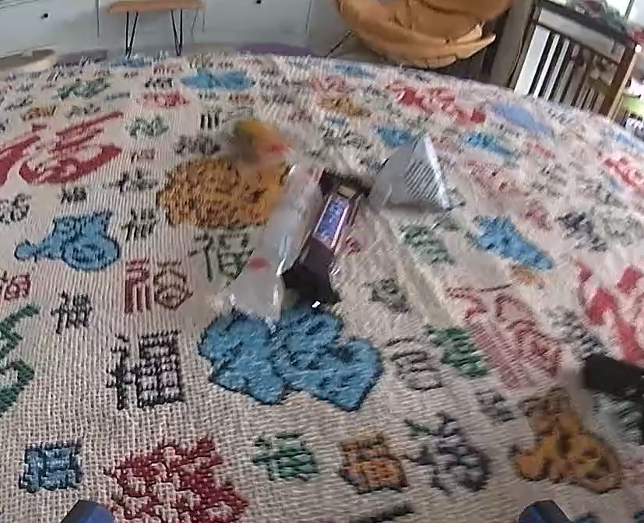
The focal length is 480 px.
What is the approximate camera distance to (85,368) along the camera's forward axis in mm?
172

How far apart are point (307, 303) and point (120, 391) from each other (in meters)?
0.093

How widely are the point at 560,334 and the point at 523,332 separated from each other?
25 mm

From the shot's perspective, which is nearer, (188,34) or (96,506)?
(96,506)

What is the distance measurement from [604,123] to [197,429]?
0.839 metres

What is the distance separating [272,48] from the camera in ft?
8.126

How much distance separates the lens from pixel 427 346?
21.2cm

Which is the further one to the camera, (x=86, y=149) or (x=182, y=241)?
(x=86, y=149)

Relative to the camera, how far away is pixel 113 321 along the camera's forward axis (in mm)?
195

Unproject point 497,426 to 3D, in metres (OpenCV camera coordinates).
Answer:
(0.073, 0.066, 0.180)

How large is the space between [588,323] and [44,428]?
281 mm

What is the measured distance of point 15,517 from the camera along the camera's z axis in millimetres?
118

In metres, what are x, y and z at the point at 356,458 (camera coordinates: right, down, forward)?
(0.013, 0.070, 0.162)

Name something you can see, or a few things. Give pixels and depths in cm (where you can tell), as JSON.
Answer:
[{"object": "orange-yellow snack", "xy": [257, 136], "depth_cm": 31.8}, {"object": "clear packet", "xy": [272, 243]}, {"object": "orange chair", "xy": [424, 14], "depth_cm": 212.4}]

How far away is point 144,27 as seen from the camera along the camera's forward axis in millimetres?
2294

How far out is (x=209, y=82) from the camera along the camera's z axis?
456 millimetres

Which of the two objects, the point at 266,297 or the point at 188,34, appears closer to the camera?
the point at 266,297

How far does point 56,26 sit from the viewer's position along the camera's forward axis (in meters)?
2.153
